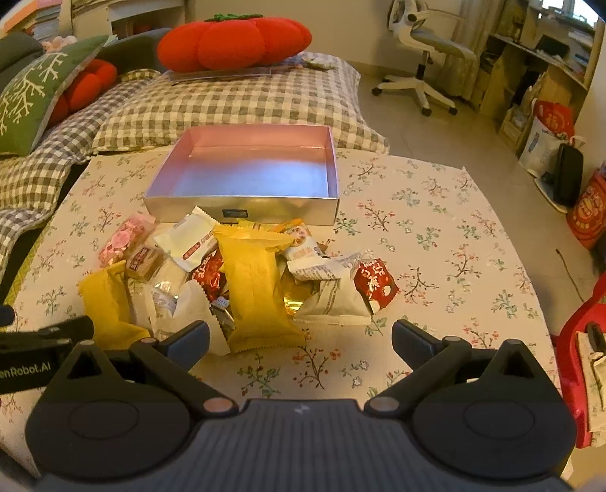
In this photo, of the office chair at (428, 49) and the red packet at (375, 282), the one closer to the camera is the red packet.
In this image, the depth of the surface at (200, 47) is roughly 426 mm.
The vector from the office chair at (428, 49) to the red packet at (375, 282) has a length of 1582 mm.
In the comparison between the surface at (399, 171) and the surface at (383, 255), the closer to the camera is the surface at (383, 255).
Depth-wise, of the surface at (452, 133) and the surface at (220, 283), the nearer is the surface at (220, 283).
